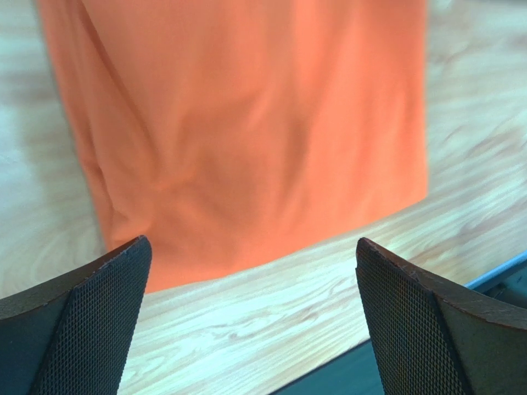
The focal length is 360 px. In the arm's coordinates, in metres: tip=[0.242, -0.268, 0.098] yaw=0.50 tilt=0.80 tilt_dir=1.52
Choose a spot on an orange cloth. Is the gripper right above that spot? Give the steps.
Orange cloth: at (245, 102)
Spot straight below the gripper: (188, 204)
Error right in the picture ≈ 0.038 m
Error up in the picture ≈ 0.063 m
Picture right, in the arm's axes = (cos(yaw), sin(yaw)) = (cos(0.50), sin(0.50)) = (0.878, 0.479)
Picture up, in the arm's axes = (-sin(yaw), cos(yaw)) = (-0.479, 0.878)
Move = error right × picture right + error up × picture up = 0.038 × (0.878, 0.479) + 0.063 × (-0.479, 0.878) = (0.003, 0.074) m
New position = tip + move = (0.242, -0.268) + (0.003, 0.074) = (0.245, -0.194) m
Distance to move = √(0.003² + 0.074²) = 0.074 m
Lined up (within 0.02 m)? 0.074 ≥ 0.02, so no
